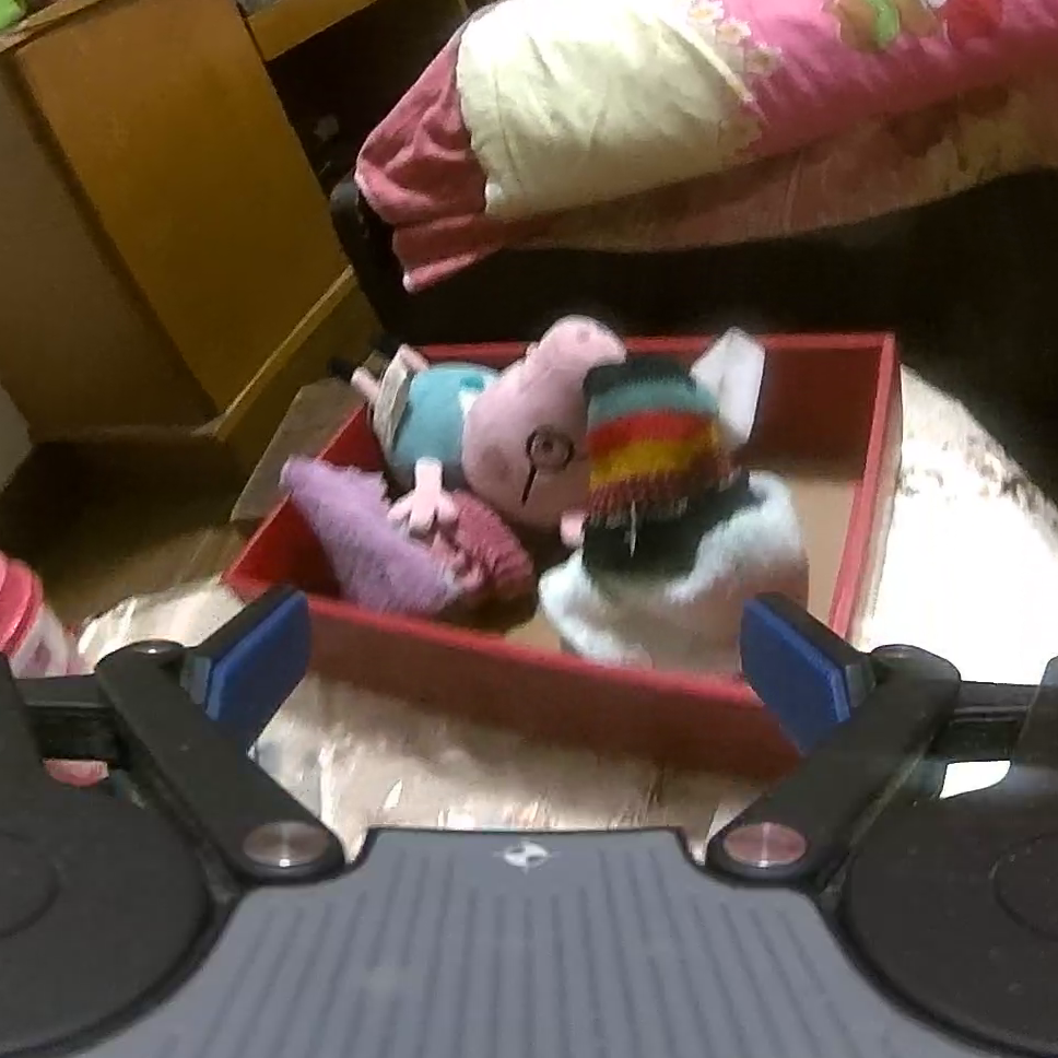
> In this picture, how far from the camera is the red box at <830, 401>? Answer in meters. Use a full sentence.
From where the picture was taken, the red box at <830, 401> is about 0.37 m away.
> Not the length, the width: how wide is the striped knit hat at <666, 475>? Answer in meters. Use a full sentence.
The width across the striped knit hat at <666, 475> works out to 0.06 m.
> What's the distance between the striped knit hat at <666, 475> and the red box at <830, 401>? Answer in meters. Use a full sentence.
As the crow flies, the striped knit hat at <666, 475> to the red box at <830, 401> is 0.12 m.
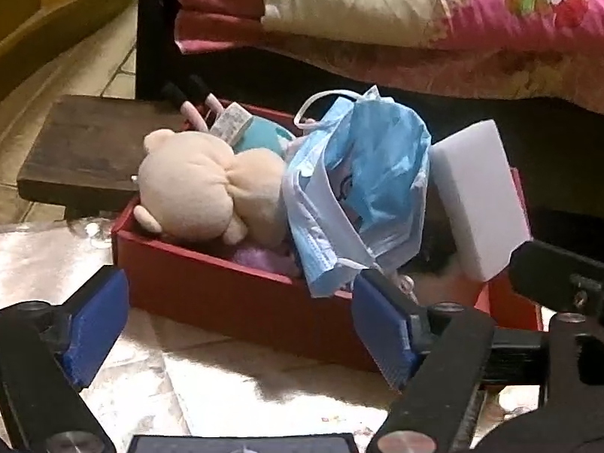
> In this picture, how far from the camera is the beige plush toy at <201, 190>? Answer in meters. Use a full sentence.
From where the picture was taken, the beige plush toy at <201, 190> is about 0.34 m away.
> Not the length, the width: how wide is the beige plush toy at <201, 190>? Answer in meters. Use a full sentence.
The width across the beige plush toy at <201, 190> works out to 0.09 m.
> What's the distance between the beige plush toy at <201, 190> and the white sponge block at <468, 163>? Answer in meters. Use a full sentence.
As the crow flies, the beige plush toy at <201, 190> to the white sponge block at <468, 163> is 0.17 m.
